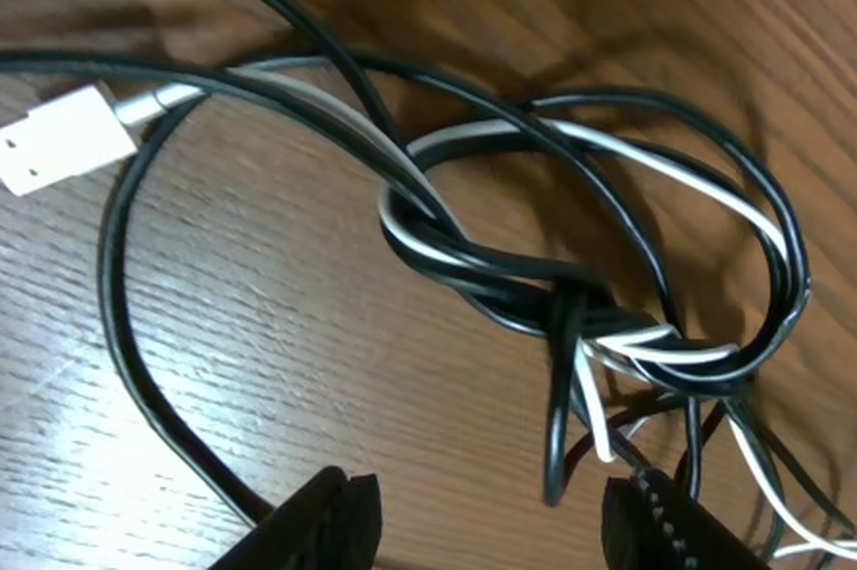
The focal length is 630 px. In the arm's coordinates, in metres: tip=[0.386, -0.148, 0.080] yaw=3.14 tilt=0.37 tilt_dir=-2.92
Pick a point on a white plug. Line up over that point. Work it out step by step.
White plug: pixel (72, 137)
Where the gripper would land: (378, 294)
Error right in the picture ≈ -0.064 m
Error up in the picture ≈ 0.046 m
Picture right, in the arm's axes = (cos(yaw), sin(yaw)) = (cos(3.14), sin(3.14)) = (-1.000, 0.002)
Picture up, in the arm's axes = (-sin(yaw), cos(yaw)) = (-0.002, -1.000)
Move = error right × picture right + error up × picture up = -0.064 × (-1.000, 0.002) + 0.046 × (-0.002, -1.000) = (0.064, -0.046) m
New position = tip + move = (0.386, -0.148) + (0.064, -0.046) = (0.450, -0.194) m
Distance to move = √(0.064² + (-0.046)²) = 0.079 m
Lined up to begin with (within 0.02 m)? 0.079 ≥ 0.02, so no
